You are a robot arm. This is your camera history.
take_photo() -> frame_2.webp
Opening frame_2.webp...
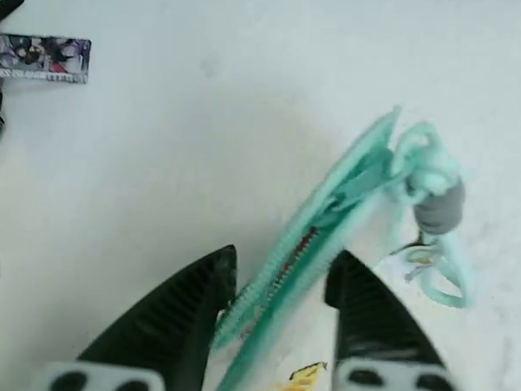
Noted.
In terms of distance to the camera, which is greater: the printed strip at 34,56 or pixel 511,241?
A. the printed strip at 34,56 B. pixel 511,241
A
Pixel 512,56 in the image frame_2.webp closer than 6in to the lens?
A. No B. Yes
A
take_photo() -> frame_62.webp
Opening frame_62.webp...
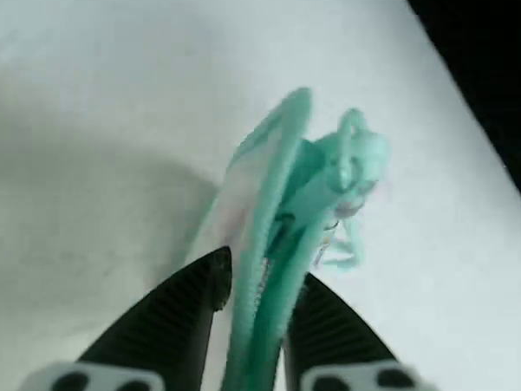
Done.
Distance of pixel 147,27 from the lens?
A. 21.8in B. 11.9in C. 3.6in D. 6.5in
B
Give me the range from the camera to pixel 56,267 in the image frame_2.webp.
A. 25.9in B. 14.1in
B
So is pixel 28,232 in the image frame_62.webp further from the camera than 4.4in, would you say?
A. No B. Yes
B
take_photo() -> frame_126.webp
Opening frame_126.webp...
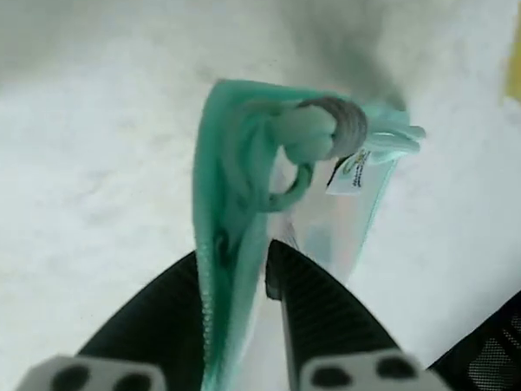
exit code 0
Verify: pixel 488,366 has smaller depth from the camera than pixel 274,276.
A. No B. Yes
A
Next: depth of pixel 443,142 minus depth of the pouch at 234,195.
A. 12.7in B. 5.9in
B
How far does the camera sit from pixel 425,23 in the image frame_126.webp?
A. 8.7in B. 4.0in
A
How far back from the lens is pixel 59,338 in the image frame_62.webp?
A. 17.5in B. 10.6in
B
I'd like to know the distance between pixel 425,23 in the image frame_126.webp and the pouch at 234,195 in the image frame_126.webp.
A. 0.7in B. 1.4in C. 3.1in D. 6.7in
D
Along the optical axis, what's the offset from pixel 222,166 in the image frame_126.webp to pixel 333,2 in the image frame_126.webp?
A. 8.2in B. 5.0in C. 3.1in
C
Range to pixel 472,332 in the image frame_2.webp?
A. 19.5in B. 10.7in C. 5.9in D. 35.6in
B
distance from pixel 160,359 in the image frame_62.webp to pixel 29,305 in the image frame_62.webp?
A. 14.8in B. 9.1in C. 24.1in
B
